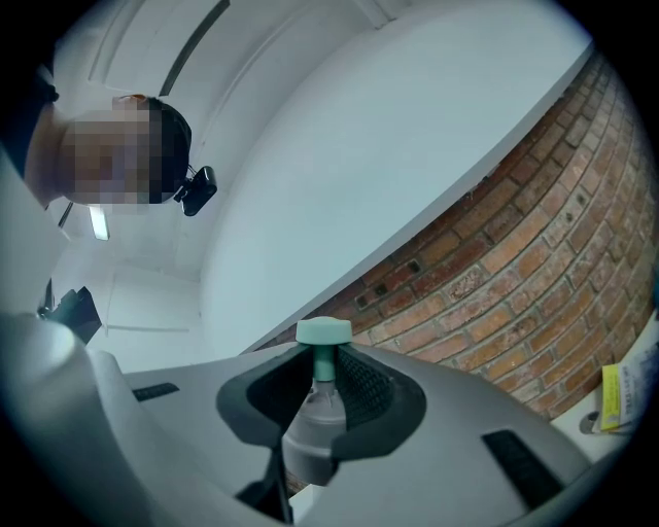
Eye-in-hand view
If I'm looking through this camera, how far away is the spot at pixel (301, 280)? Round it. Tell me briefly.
Close to 48 cm.
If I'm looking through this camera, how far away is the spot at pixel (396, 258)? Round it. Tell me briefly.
Close to 43 cm.
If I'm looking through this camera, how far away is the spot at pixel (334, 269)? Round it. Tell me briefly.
Close to 40 cm.
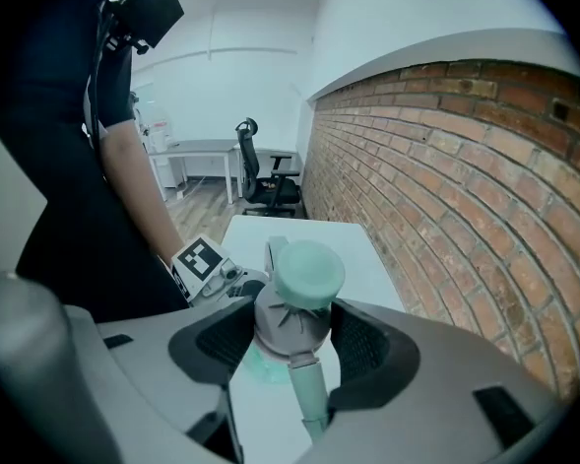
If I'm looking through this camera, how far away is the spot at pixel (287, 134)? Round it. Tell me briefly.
Close to 199 cm.
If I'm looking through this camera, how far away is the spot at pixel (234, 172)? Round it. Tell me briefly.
Close to 234 cm.
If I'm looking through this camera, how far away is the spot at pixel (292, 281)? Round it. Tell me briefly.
Close to 7 cm.
